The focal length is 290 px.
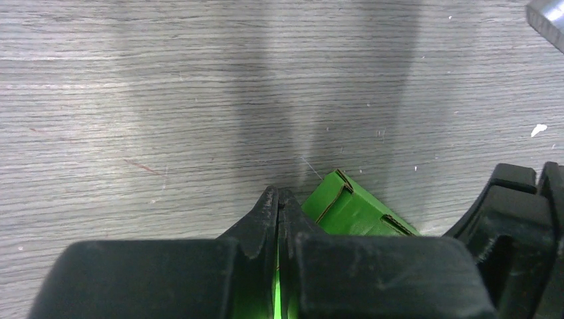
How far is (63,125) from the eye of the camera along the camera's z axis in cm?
11.8

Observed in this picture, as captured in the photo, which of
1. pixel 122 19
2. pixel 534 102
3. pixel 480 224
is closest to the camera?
pixel 480 224

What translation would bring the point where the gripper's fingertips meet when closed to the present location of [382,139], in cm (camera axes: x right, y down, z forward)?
(5.6, -2.9, 0.3)

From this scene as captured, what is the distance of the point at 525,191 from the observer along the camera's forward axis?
0.080 metres

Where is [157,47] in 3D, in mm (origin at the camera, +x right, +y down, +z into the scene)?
(-50, -46, 116)

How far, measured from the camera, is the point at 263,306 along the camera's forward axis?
0.063 metres

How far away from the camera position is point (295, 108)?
0.137 metres

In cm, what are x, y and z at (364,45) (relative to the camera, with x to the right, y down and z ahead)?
(3.9, -5.4, 13.3)

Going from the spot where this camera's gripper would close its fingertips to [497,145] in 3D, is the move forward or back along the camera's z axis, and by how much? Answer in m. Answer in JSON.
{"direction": "forward", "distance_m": 0.021}

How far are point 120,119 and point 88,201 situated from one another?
43 mm

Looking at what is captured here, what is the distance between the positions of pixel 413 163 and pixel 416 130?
0.77 inches

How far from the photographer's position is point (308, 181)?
15.2 centimetres

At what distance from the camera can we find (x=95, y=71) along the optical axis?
0.374 ft

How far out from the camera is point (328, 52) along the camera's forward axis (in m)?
0.130

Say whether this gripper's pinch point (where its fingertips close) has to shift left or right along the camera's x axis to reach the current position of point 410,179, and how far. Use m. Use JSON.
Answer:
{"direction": "right", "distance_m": 0.077}

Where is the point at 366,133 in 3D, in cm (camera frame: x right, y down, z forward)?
(4.4, -1.4, 14.9)

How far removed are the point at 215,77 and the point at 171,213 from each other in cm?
7.0

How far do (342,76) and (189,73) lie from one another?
69mm

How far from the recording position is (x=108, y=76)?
115 mm

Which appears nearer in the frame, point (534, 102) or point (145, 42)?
point (145, 42)

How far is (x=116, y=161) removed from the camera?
12.8 cm

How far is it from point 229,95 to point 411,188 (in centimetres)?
11.6

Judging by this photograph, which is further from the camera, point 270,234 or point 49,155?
point 49,155

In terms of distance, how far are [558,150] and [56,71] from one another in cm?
27.6

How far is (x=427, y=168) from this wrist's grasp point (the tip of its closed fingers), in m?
0.090

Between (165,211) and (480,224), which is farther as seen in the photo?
(165,211)

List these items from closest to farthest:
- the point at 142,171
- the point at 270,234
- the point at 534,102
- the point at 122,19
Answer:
the point at 270,234, the point at 122,19, the point at 142,171, the point at 534,102
